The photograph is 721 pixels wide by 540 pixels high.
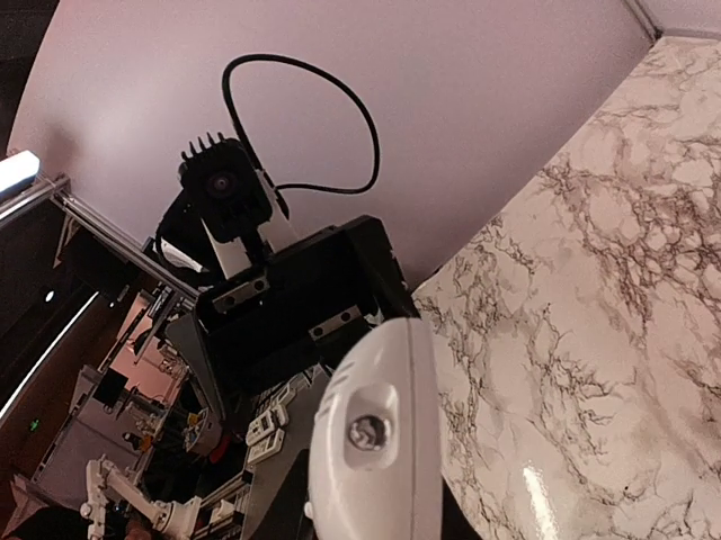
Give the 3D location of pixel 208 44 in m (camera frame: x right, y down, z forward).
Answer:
(-0.239, -0.373, 0.548)

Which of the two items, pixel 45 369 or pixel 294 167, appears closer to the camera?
pixel 294 167

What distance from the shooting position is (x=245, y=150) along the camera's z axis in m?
0.181

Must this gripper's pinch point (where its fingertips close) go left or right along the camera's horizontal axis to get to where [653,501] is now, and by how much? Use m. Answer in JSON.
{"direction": "right", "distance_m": 0.220}

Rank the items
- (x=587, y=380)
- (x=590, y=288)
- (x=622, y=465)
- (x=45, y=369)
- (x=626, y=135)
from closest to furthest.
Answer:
1. (x=622, y=465)
2. (x=587, y=380)
3. (x=590, y=288)
4. (x=626, y=135)
5. (x=45, y=369)

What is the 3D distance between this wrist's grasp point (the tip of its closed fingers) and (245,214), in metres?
0.145

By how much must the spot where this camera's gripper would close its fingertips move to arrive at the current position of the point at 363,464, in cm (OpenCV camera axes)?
(-0.1, -2.3, -4.4)

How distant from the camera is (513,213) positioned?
0.578 meters

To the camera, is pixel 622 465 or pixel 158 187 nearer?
pixel 622 465

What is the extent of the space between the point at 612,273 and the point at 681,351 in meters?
0.129

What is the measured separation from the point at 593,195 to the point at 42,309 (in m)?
5.385

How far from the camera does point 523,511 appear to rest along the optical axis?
10.93 inches

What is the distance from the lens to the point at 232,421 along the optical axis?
5.93 inches

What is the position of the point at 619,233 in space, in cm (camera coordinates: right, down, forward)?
(30.4, -3.8, 36.9)

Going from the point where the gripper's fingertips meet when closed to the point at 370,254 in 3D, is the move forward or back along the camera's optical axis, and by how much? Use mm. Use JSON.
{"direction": "forward", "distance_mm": 97}

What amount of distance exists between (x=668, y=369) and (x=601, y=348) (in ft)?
0.260

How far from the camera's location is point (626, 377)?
274 millimetres

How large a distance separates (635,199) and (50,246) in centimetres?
502.5

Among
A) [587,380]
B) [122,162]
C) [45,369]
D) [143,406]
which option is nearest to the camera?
[587,380]

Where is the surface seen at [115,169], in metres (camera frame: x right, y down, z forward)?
(-0.472, -0.196, 0.662)

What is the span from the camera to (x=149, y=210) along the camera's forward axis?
2.301 ft

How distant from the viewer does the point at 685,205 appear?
298 millimetres

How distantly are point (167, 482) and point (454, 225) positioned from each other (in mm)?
3229

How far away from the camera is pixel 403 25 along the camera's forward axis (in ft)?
1.777

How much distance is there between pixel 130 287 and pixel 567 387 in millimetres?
964

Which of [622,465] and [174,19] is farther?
[174,19]

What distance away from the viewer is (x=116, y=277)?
0.866 metres
